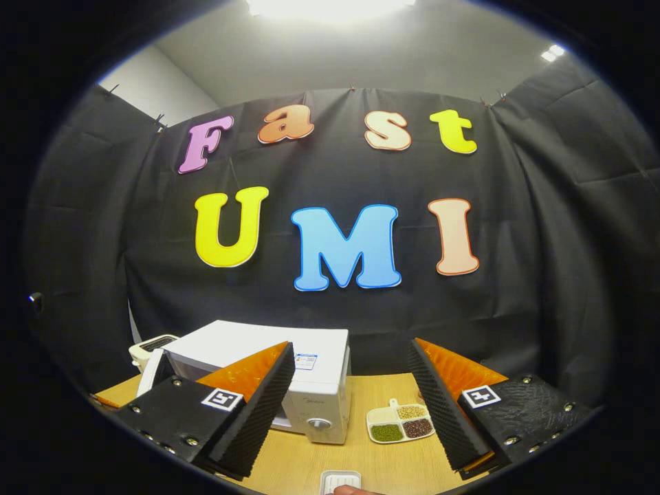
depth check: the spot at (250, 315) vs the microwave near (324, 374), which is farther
The spot at (250, 315).
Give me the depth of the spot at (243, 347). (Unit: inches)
16in.
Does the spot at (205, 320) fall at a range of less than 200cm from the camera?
Yep.
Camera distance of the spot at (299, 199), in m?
0.73m.
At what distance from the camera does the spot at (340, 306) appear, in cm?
69cm.
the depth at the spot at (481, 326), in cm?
58cm.
